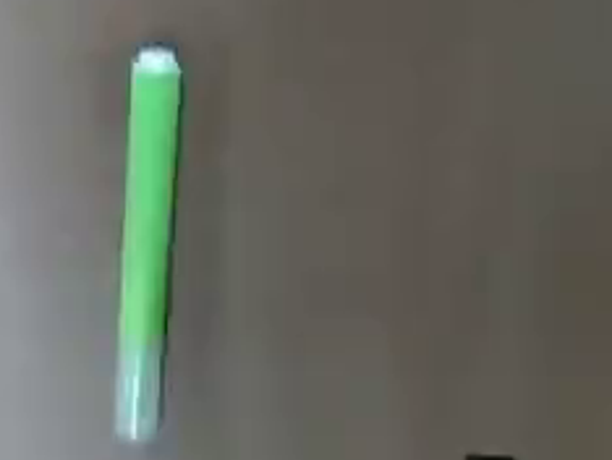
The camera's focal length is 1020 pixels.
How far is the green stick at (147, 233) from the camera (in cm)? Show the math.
Actual span ≈ 13.8 cm
Edge pixels: (135, 443), (159, 46)
Span in pixels = √((159 - 135)² + (443 - 46)²) = 398 px
Distance from the camera = focal length · actual span / span in pixels = 1020 · 13.8 / 398 = 35.4 cm
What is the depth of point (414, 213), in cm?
34.5
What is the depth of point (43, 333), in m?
0.34
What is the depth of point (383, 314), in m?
0.35
